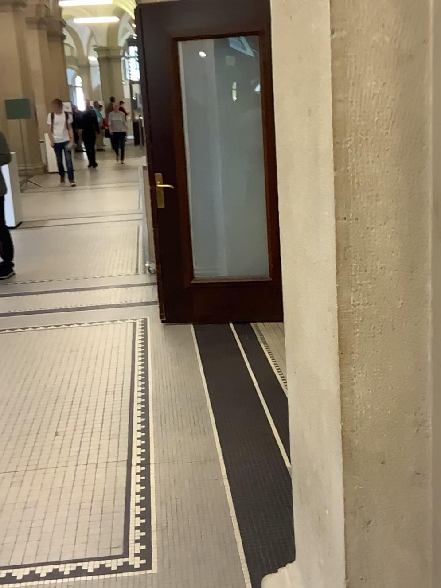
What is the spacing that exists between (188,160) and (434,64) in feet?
12.5

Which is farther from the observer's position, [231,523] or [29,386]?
[29,386]

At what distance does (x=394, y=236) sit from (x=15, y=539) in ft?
6.61

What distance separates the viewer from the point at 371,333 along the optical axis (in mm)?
1308

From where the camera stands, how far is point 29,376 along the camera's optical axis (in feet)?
13.8

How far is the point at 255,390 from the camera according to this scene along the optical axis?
3.81m

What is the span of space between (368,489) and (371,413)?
16 centimetres

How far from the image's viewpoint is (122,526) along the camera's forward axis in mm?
2704

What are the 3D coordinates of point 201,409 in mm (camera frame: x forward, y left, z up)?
(3627, 94, -585)

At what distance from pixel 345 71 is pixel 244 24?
3.52 metres

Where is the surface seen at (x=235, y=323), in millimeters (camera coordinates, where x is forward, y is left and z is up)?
(4962, -102, -203)

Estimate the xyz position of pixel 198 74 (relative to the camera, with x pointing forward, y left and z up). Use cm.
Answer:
(482, 15, 152)

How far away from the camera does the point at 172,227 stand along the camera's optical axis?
487cm

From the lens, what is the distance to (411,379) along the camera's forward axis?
1348 millimetres

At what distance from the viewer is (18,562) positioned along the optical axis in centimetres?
252

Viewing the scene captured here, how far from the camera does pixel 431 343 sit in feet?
4.26

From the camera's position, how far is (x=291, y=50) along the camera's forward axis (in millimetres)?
1453

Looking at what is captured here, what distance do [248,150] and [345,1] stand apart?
3688 mm

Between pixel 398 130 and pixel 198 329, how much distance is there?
12.2ft
